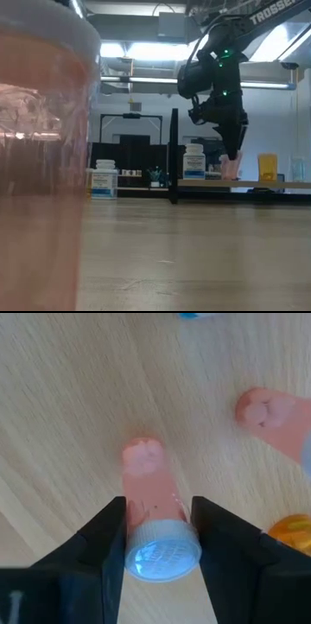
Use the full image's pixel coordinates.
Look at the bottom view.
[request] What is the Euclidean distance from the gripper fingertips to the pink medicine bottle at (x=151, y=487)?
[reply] Approximately 1.1 cm.
